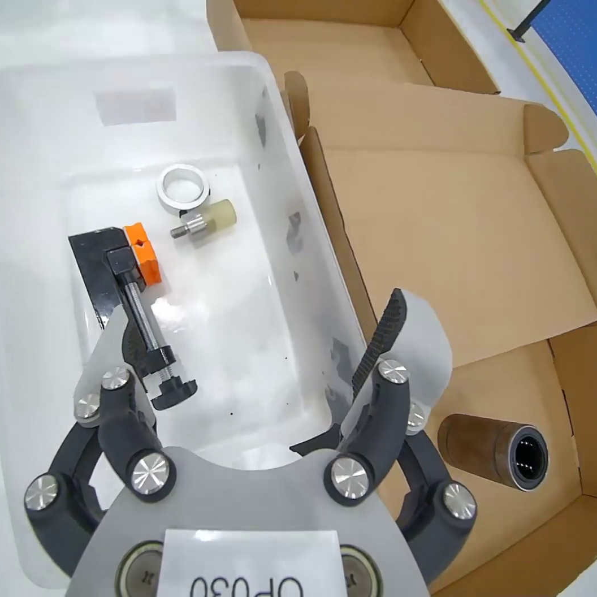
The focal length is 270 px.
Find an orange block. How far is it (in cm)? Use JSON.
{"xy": [145, 255], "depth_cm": 19.2}
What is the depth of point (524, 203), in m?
0.27
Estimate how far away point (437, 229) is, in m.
0.23
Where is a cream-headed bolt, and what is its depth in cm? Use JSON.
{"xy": [207, 221], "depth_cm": 24.0}
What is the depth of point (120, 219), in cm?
24.4
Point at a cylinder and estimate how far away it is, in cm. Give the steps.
Pixel: (492, 452)
Opposite edges: (483, 477), (503, 420)
Size in the image = sqrt((503 - 483)^2 + (477 - 420)^2) = 60 px
Actual size ≈ 4.8 cm
Depth = focal length * actual size / size in the image = 270 * 4.8 / 60 = 21.6 cm
